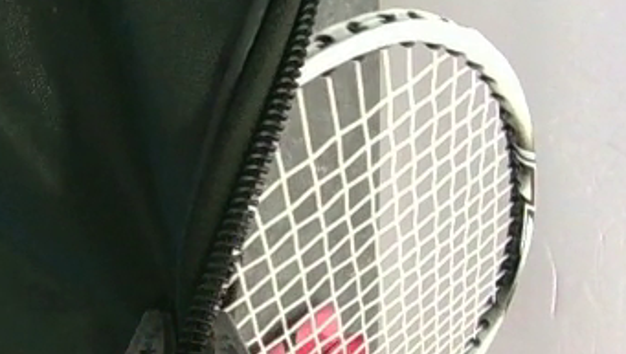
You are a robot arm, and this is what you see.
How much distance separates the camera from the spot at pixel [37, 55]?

143 mm

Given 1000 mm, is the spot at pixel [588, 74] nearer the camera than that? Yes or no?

yes

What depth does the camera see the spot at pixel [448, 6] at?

854 mm

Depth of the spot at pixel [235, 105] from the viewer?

123 mm

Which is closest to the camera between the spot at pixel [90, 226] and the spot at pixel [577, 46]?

the spot at pixel [90, 226]

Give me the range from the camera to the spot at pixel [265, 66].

121 mm

